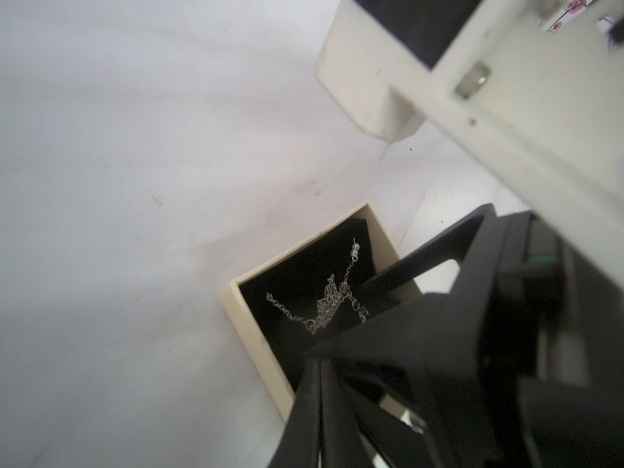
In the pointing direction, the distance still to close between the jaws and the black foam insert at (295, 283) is 0.034 m.
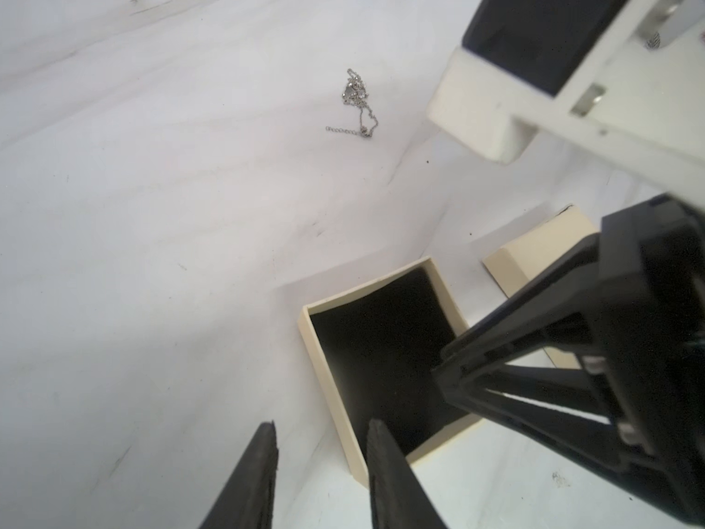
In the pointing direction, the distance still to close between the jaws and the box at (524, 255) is 0.130 m.
